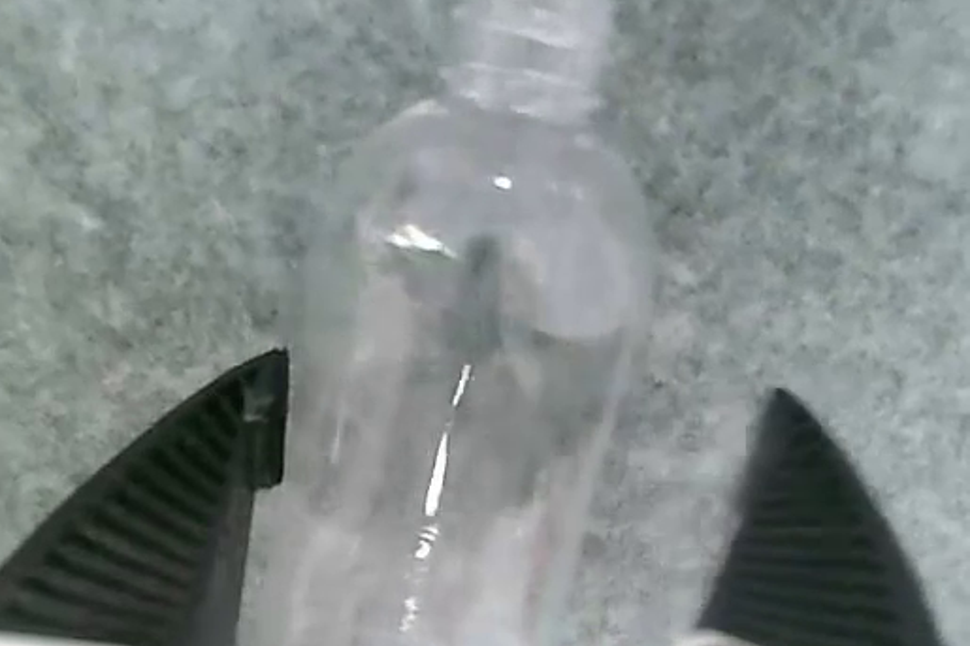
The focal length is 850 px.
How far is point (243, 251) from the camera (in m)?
0.13
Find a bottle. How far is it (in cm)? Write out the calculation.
Position in the image: (471, 330)
Edge pixels: (299, 324), (636, 371)
Size in the image = √((636 − 299)² + (371 − 324)²) = 340 px
True size ≈ 5.5 cm
Depth = focal length × true size ÷ size in the image = 850 × 5.5 ÷ 340 = 13.8 cm
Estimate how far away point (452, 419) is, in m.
0.13
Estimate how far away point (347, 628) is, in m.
0.14
